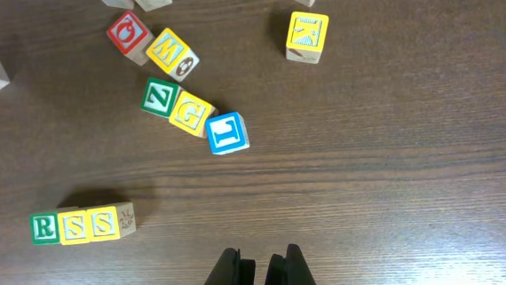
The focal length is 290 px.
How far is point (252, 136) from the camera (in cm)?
27.5
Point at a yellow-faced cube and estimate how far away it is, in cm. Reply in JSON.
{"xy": [309, 23], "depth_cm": 23.7}
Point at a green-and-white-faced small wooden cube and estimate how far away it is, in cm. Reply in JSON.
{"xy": [162, 91], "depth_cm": 25.6}
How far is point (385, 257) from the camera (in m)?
0.259
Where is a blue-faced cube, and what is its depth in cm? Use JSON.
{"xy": [225, 129], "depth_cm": 24.8}
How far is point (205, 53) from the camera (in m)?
0.282
